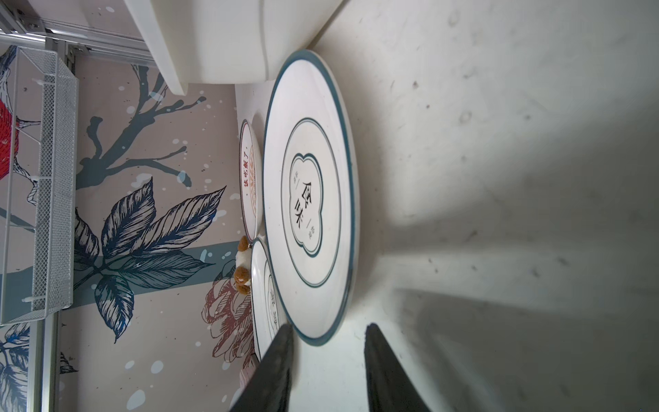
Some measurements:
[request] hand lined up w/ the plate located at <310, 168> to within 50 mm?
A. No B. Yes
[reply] B
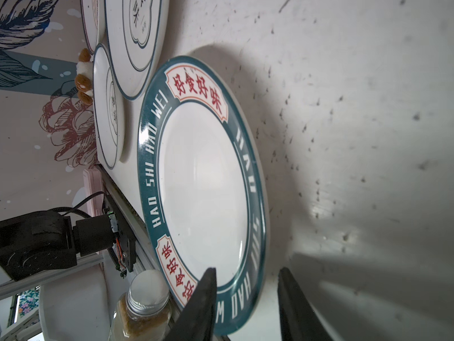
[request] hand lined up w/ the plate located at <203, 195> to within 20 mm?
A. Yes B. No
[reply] B
